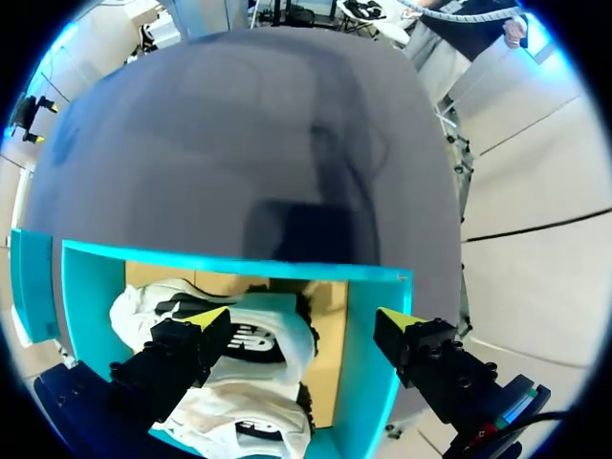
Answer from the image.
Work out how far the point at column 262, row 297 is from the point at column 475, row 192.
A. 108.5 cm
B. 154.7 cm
B.
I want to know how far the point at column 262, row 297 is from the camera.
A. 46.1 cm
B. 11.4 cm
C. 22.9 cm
C.
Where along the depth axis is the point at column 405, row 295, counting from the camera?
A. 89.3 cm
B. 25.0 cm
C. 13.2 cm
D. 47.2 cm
C.
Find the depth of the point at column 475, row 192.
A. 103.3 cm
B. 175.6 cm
A.
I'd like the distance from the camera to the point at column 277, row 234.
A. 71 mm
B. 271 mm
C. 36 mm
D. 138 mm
B.
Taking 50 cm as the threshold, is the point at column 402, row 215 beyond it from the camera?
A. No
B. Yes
A.
